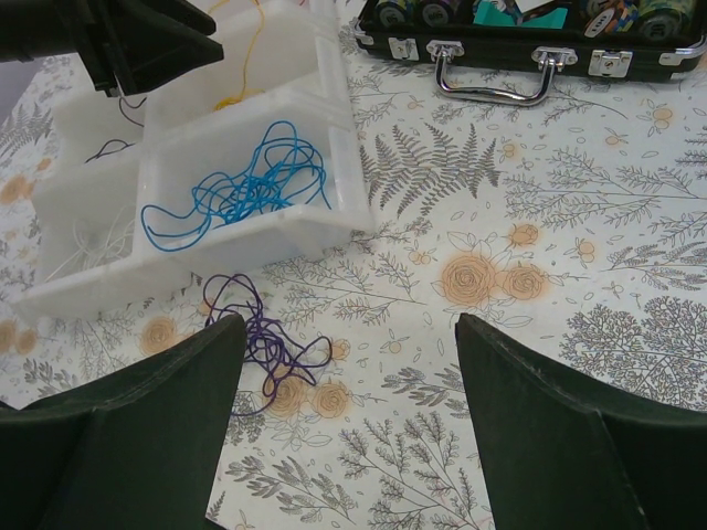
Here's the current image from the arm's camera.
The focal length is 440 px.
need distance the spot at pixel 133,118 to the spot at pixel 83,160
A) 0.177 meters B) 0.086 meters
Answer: B
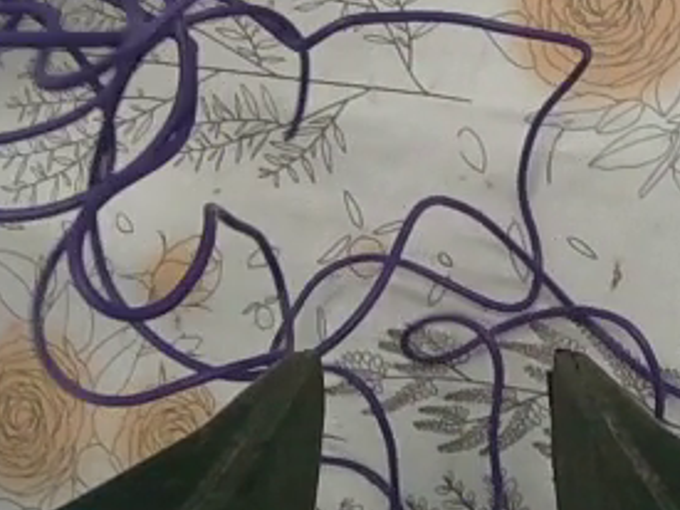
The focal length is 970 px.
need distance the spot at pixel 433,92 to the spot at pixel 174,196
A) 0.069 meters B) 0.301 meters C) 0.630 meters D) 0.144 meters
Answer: A
